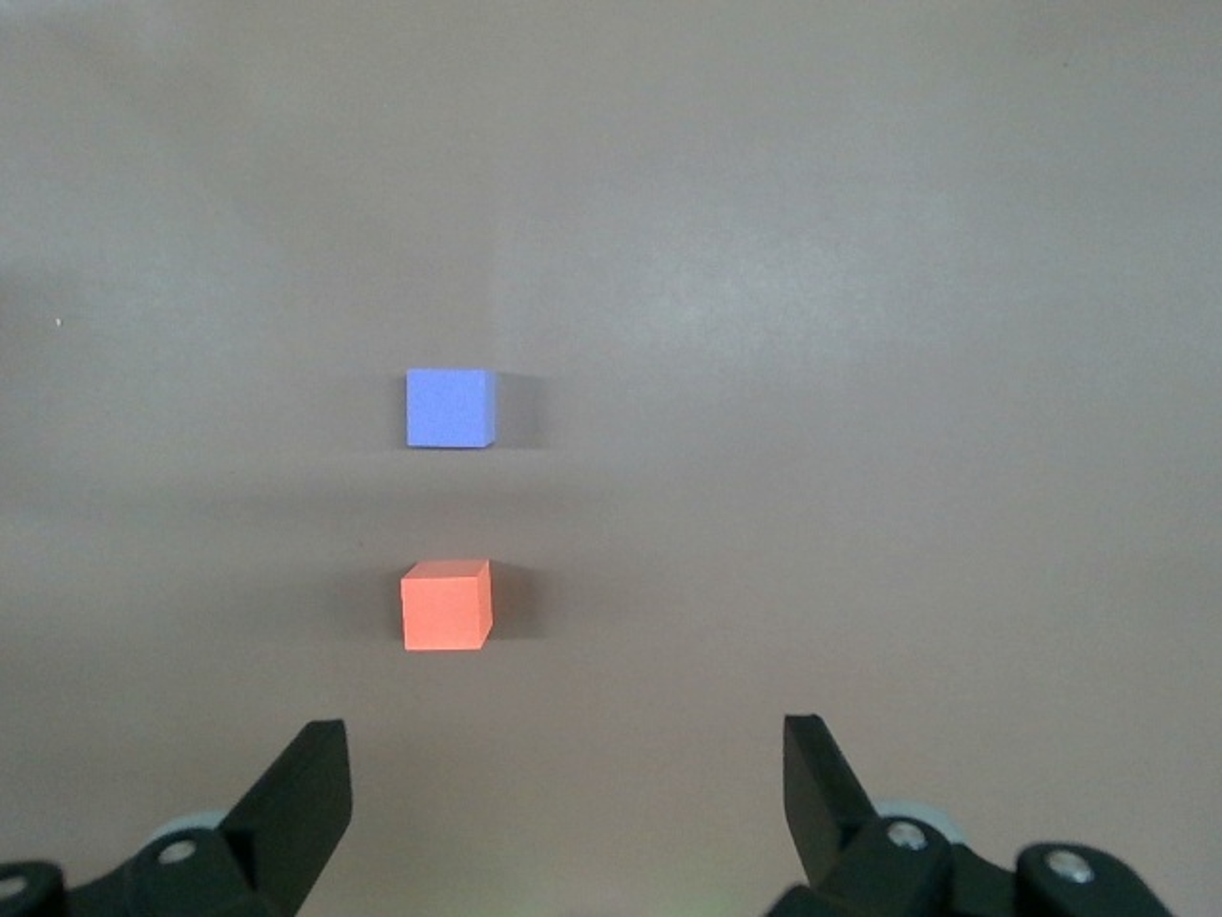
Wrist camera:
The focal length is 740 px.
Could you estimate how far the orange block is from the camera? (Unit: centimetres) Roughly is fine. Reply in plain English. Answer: The depth is 59 cm.
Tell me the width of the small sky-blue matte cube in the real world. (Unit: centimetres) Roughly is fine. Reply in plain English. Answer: Something like 7 cm.
